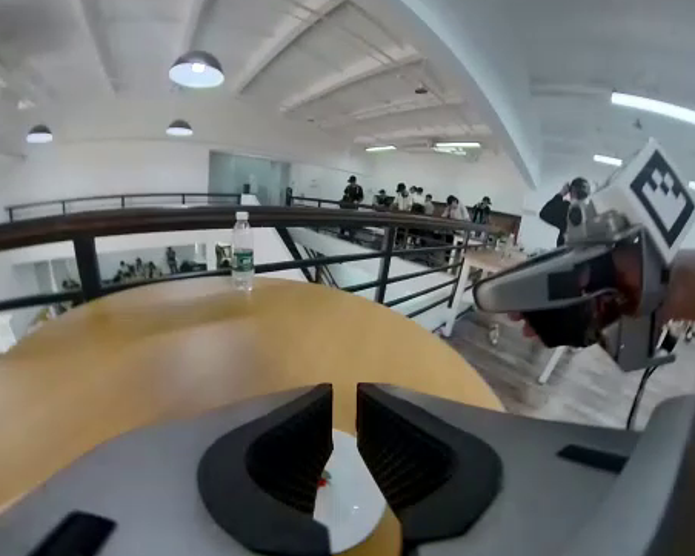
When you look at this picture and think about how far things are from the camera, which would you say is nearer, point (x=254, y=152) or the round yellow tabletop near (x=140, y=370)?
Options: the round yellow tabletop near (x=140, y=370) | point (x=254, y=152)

the round yellow tabletop near (x=140, y=370)

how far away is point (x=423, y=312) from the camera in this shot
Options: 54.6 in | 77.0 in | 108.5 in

77.0 in

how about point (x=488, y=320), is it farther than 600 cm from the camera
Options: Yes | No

No

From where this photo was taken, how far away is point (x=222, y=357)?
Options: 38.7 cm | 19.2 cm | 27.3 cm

38.7 cm

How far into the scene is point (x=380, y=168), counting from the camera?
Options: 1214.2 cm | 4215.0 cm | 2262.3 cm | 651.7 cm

651.7 cm

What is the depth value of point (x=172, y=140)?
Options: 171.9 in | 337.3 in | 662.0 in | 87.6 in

171.9 in

